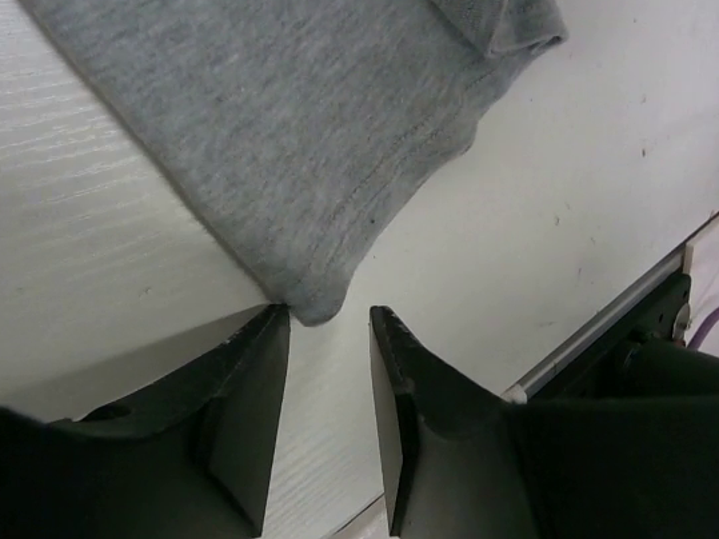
extra depth of the spot at pixel (184, 222) over the spot at pixel (91, 78):
2.2 centimeters.
depth reading for the spot at pixel (548, 323):
27.4 centimeters.
the spot at pixel (518, 366) depth value:
26.3 centimeters.
sensor-to-spot at pixel (694, 127) distance:
34.1 centimeters.
farthest of the spot at pixel (160, 48) and the spot at pixel (332, 174):
The spot at pixel (332, 174).
direct distance the spot at pixel (91, 78)–the spot at pixel (160, 48):
1.7 centimeters.
